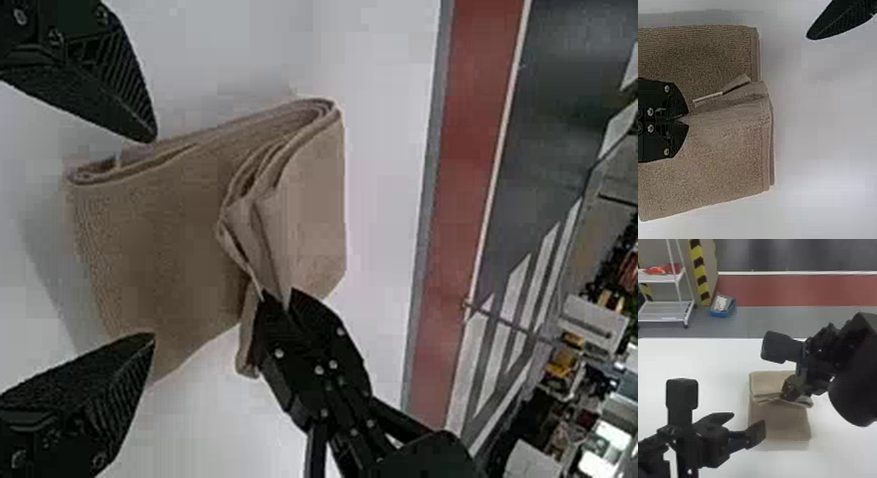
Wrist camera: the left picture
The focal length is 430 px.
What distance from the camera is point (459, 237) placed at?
9.588 feet

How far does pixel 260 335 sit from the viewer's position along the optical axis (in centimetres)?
27.6

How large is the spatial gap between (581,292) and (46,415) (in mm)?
9046

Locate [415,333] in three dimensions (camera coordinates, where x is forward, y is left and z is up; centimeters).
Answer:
(288.3, -64.5, -63.2)

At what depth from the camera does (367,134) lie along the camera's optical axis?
1.496 ft

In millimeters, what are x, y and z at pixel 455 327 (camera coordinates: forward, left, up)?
(3460, -1095, -712)

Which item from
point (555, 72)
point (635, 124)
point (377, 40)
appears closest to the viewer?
point (377, 40)

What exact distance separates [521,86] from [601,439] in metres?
7.641

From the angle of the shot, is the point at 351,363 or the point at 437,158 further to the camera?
the point at 437,158

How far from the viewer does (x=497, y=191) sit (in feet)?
10.448

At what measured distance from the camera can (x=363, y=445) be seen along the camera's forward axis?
232 millimetres

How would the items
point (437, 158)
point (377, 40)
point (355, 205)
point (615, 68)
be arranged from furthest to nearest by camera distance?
point (615, 68) → point (437, 158) → point (355, 205) → point (377, 40)

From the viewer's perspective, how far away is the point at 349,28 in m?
0.384

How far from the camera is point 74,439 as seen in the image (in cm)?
13.0

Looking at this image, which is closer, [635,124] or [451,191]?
[451,191]

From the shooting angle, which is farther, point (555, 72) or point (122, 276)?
point (555, 72)

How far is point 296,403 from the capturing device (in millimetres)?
247

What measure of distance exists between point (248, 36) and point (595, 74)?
496.3 cm

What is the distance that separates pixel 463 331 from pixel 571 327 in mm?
3839

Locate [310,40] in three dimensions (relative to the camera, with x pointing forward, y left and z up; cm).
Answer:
(35.5, 0.7, 16.4)

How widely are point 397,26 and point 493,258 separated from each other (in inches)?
136.94

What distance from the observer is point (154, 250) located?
29.2 centimetres

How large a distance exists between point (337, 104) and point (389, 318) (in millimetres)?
356
